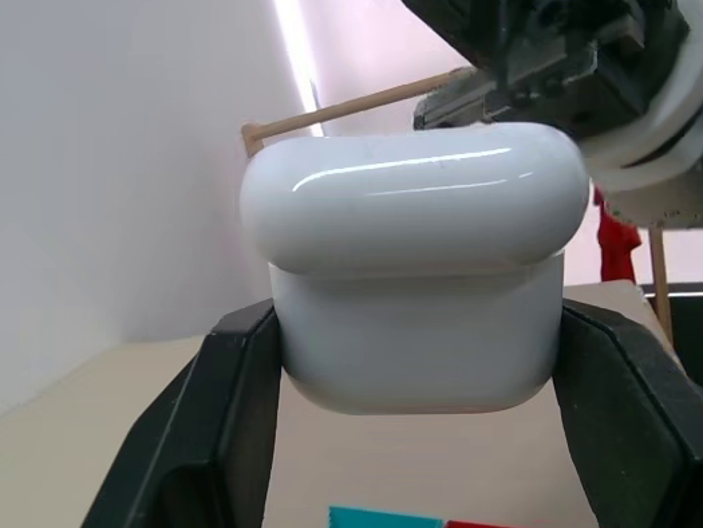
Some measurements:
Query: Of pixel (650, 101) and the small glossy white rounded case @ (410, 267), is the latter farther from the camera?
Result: no
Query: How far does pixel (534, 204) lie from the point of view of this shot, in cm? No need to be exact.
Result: 7
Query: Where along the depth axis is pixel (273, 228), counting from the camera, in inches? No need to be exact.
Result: 3
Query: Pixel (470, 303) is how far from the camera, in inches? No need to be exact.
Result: 3
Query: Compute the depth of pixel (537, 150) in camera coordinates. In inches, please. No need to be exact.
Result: 3
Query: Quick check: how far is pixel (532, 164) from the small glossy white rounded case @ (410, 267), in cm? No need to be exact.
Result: 2
